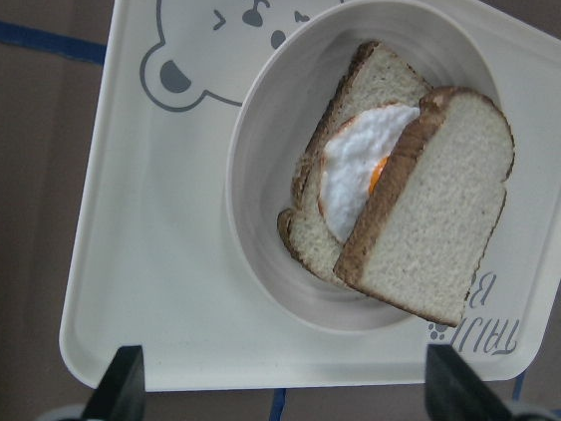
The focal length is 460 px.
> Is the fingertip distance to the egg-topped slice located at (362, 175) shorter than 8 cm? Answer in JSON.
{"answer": false}
